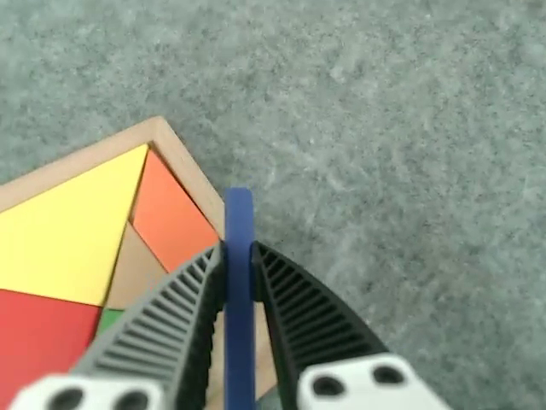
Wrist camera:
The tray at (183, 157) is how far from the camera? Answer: 17.1 centimetres.
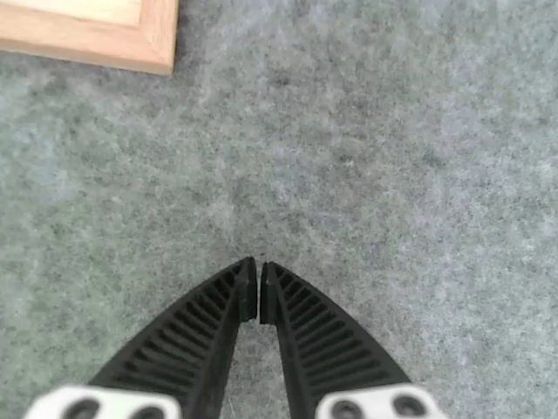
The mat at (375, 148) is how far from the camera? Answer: 14.6 centimetres.
